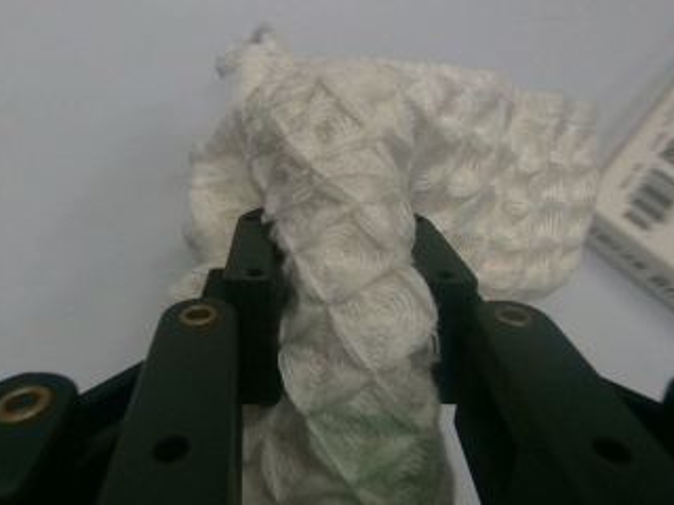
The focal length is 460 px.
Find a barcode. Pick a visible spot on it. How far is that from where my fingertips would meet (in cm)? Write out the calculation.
Where the fingertips would meet: at (342, 278), depth: about 11.2 cm
Barcode: at (660, 194), depth: about 16.9 cm
Ahead = object depth - fingertip depth = 16.9 - 11.2 = 5.7 cm
Right of the fingertips: about 12.5 cm
Down from the fingertips: about -2.8 cm
Straight-line distance = sqrt(ahead^2 + right^2 + down^2) = sqrt(5.7^2 + 12.5^2 + (-2.8)^2) = 14.0 cm
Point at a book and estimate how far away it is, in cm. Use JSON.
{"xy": [668, 230], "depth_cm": 16.4}
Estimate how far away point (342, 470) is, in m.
0.07
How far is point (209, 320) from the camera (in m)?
0.07
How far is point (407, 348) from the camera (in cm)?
6.9
